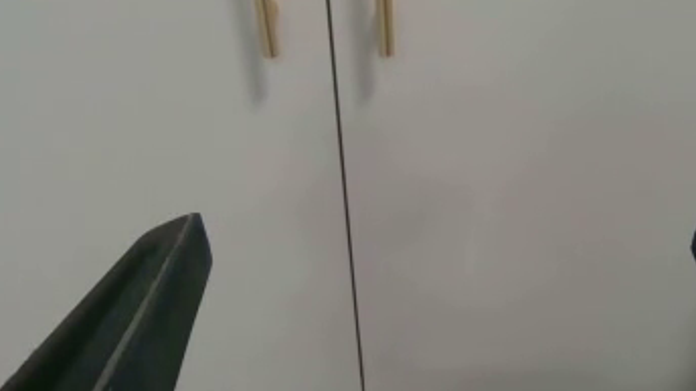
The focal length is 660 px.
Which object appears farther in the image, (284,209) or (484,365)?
(484,365)

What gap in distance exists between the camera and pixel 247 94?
0.505 m

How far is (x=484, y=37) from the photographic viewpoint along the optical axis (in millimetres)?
471

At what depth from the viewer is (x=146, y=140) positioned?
53.0 cm

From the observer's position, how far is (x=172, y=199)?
1.831 ft

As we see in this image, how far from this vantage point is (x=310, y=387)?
68.2 cm

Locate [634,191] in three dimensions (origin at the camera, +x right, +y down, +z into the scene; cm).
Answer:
(23.8, -0.3, 53.4)

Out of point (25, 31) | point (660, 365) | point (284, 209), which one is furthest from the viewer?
point (660, 365)

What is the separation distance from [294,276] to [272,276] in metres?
0.020

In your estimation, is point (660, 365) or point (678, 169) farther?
point (660, 365)

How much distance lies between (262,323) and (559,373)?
30.9 cm

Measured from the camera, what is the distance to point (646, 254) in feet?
1.864

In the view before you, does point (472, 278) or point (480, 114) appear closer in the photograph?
point (480, 114)

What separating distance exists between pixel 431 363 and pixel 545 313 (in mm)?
127

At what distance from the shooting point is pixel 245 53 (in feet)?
1.598

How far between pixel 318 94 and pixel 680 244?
34.2 centimetres

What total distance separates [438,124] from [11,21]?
30.6cm

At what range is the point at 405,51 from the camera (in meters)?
0.481

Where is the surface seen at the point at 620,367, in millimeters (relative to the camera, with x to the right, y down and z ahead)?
(282, 178, 649)

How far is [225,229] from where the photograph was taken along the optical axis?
0.575 metres

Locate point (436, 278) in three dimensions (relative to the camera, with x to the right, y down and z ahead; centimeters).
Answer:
(8.0, 7.6, 59.4)

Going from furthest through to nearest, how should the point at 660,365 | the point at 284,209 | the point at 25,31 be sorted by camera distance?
the point at 660,365, the point at 284,209, the point at 25,31
